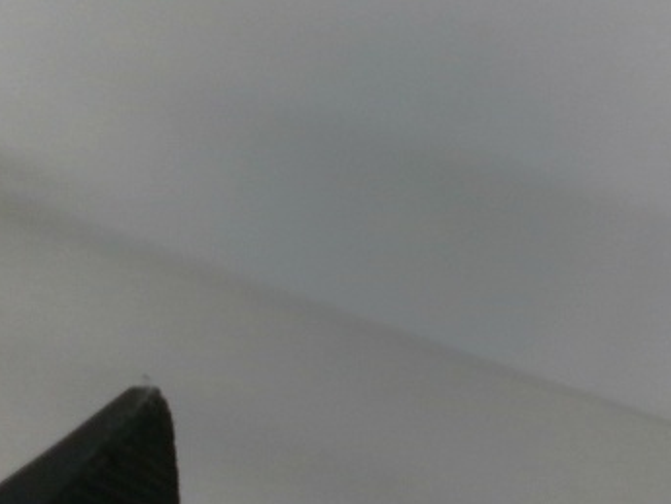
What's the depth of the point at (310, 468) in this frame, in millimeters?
~615 mm

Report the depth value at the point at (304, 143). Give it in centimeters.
~64.5 cm

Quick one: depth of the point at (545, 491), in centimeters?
~60.6 cm

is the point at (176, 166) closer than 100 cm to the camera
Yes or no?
yes

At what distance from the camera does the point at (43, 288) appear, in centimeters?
~74.3 cm

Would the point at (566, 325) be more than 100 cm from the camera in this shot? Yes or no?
no

